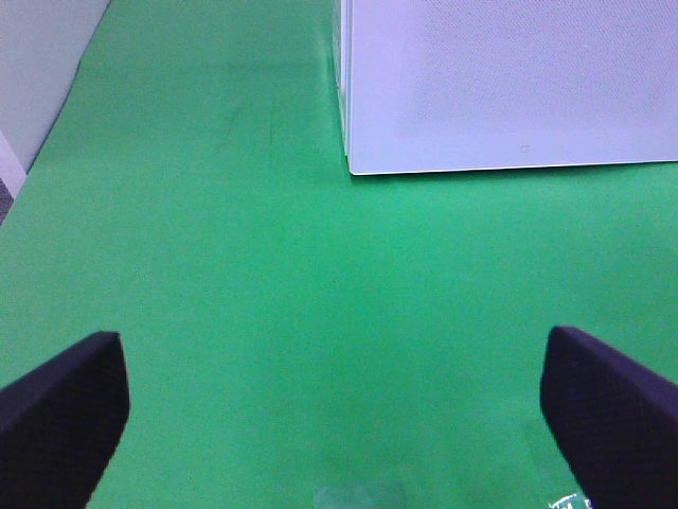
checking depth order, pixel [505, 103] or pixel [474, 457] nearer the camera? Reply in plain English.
Pixel [474, 457] is closer.

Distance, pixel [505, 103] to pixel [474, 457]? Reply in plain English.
Somewhere around 12.1 inches.

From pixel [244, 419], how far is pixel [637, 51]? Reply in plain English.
Estimated: 17.5 inches.

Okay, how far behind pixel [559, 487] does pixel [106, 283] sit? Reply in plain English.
5.1 inches farther.

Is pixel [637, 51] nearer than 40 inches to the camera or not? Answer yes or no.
yes

